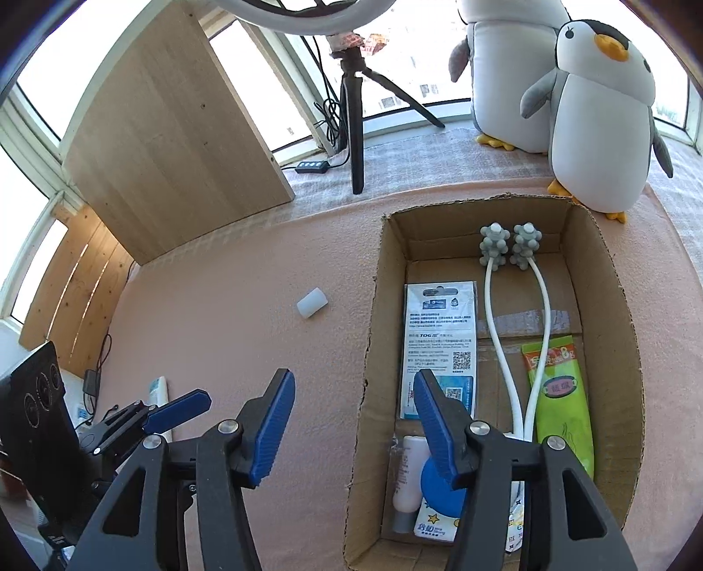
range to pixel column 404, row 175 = 325 millimetres
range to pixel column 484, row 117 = 264 millimetres
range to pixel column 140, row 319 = 450 millimetres
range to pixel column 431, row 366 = 190 millimetres
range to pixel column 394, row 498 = 146 millimetres
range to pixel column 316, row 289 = 268 millimetres
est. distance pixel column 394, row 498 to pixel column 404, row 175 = 352 millimetres
